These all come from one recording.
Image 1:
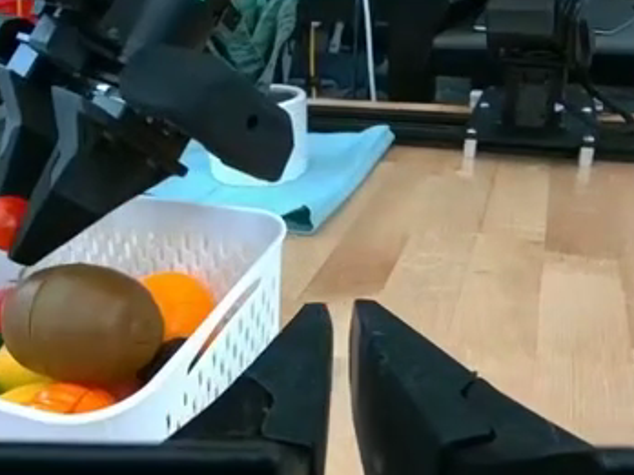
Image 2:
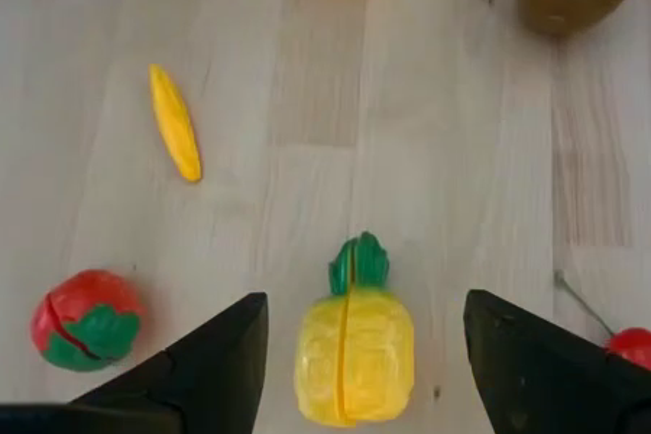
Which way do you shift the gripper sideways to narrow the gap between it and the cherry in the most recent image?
right

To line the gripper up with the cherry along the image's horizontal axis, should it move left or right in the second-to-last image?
left

